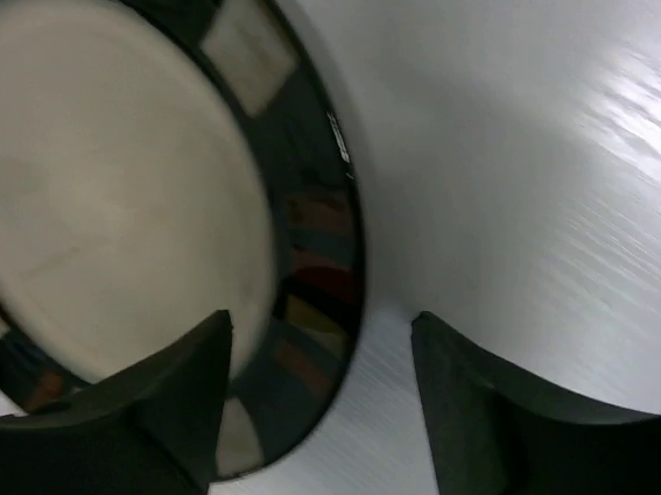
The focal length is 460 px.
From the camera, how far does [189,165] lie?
0.161m

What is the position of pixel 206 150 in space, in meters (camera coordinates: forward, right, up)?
(0.156, -0.042, 0.033)

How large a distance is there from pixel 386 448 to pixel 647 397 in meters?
0.088

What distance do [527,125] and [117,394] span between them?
111 mm

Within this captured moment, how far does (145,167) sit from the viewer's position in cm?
16.9

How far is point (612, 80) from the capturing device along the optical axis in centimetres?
10.7

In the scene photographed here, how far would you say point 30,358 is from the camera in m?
0.218

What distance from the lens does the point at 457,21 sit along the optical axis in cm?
11.5

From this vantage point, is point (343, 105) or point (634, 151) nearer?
point (634, 151)

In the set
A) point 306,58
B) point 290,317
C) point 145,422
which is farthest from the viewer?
point 290,317

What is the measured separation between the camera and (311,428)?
16.1cm

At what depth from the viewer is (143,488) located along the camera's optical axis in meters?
0.076

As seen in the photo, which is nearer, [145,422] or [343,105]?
[145,422]

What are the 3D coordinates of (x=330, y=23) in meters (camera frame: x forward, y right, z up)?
(0.126, 0.000, 0.062)

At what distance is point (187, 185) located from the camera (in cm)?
16.4

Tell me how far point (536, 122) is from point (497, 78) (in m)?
0.015

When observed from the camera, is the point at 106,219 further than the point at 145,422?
Yes

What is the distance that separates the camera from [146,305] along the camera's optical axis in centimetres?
19.4

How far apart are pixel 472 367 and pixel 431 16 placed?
0.284ft

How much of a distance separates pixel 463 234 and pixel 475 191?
13mm

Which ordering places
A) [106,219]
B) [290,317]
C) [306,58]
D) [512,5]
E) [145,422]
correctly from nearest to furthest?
[145,422] < [512,5] < [306,58] < [290,317] < [106,219]

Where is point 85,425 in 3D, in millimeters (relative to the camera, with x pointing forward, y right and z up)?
(60, -33, -24)

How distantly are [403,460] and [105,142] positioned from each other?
16.4 centimetres
